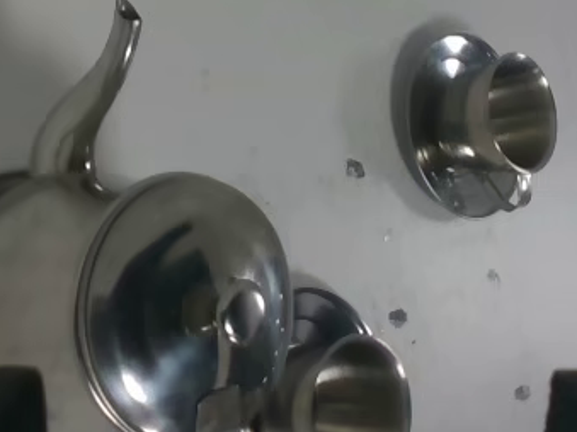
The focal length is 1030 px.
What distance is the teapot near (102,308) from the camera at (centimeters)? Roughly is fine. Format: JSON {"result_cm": 26}
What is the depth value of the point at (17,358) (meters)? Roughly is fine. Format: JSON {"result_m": 0.28}
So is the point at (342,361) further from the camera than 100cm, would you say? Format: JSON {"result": false}
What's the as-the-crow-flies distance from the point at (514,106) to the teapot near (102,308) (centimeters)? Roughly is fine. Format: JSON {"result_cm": 30}
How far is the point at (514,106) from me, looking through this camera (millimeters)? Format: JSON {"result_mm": 504}
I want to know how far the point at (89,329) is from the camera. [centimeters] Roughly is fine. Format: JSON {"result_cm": 26}
